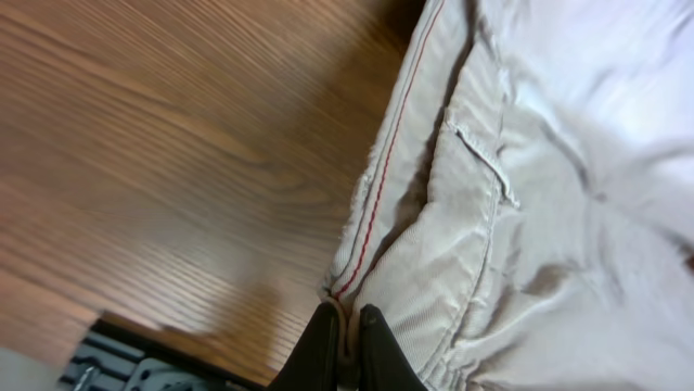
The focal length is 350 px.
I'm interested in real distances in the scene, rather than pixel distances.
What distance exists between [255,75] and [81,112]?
145mm

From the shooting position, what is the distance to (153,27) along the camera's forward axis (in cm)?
28.7

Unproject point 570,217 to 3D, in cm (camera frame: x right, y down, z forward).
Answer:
(22.6, 2.2, 35.5)

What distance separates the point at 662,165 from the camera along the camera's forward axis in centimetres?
35.5

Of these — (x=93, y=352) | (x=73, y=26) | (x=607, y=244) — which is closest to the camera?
(x=73, y=26)

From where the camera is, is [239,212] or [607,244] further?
[607,244]

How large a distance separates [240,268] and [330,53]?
21.7 cm

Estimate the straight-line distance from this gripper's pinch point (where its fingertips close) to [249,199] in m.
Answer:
0.251

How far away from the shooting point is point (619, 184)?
1.175 feet

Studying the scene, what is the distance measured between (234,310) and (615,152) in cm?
41.0

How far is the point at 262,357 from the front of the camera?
0.358 m

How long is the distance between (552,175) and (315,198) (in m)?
0.236

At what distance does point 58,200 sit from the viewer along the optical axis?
0.974ft

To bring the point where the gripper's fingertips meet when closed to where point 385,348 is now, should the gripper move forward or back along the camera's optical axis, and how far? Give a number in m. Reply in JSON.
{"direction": "back", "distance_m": 0.027}

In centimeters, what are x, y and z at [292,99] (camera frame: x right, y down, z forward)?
(-5.1, -8.7, 31.8)

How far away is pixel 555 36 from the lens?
1.024 ft

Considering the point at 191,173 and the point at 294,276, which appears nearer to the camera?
the point at 191,173

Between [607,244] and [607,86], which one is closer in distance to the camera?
[607,86]

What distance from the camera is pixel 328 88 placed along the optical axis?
0.322 m

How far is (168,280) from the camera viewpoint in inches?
12.85

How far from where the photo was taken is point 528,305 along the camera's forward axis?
0.334 metres

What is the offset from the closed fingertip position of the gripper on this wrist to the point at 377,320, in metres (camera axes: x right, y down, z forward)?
(0.008, -0.005, -0.014)

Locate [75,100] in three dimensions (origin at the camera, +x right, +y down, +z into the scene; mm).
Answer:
(-224, -79, 286)

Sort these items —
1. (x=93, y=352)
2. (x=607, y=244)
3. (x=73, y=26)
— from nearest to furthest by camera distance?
(x=73, y=26)
(x=93, y=352)
(x=607, y=244)

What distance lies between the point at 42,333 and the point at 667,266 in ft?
2.038

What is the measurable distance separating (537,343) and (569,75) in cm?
25.6

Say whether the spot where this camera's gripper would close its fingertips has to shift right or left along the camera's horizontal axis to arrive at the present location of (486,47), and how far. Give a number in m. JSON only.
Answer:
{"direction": "right", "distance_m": 0.122}
